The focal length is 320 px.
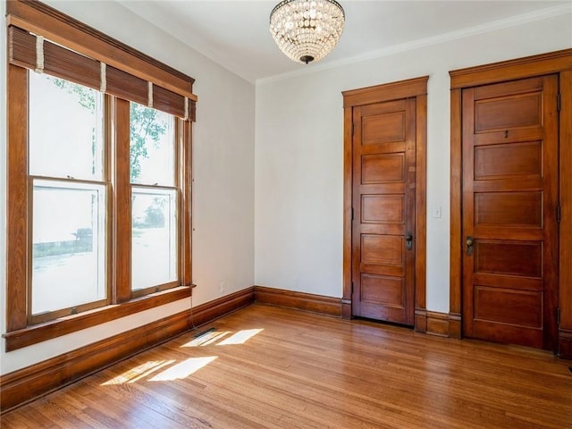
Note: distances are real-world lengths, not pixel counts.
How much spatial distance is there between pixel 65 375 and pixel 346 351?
89.4 inches

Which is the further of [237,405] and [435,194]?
[435,194]

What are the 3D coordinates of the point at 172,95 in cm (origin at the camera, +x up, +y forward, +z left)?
(119, 316, 112)

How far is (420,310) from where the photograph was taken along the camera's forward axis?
11.2ft

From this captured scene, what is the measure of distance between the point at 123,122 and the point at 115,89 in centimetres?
27

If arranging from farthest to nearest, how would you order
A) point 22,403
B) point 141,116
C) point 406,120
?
point 406,120 → point 141,116 → point 22,403

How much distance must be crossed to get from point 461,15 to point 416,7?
0.48 m

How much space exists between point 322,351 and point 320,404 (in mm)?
804

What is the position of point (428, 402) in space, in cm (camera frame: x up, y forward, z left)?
(-128, 217, -97)

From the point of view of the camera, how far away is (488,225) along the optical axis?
3.15 metres

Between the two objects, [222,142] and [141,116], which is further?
[222,142]

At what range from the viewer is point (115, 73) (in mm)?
2645

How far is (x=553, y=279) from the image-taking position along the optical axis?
9.52 ft

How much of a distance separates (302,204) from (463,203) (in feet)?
6.05

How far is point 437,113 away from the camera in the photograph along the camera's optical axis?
11.0ft

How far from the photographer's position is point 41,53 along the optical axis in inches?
86.3

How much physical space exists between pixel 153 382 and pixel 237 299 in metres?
1.77

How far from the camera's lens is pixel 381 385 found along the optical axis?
2369 mm

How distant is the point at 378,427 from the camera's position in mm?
1913

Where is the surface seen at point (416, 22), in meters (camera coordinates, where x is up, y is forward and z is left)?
(1.86, 3.08, -1.26)

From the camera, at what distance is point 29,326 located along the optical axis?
2188mm

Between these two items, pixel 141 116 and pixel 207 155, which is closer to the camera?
pixel 141 116

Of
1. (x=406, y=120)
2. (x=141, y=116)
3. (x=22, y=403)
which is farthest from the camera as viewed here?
(x=406, y=120)
